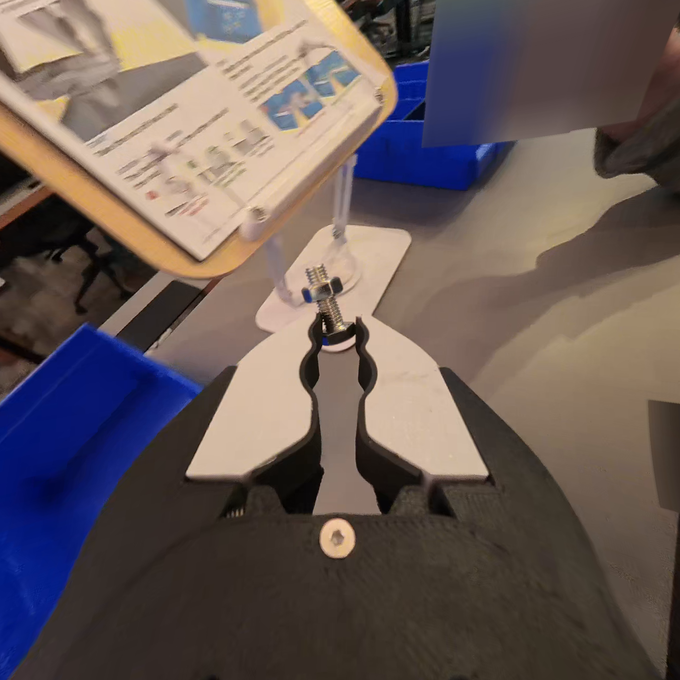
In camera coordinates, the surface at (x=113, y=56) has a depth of twenty-one centimetres.
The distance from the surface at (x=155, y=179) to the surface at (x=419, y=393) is twenty-five centimetres.
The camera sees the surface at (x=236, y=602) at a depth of four centimetres.
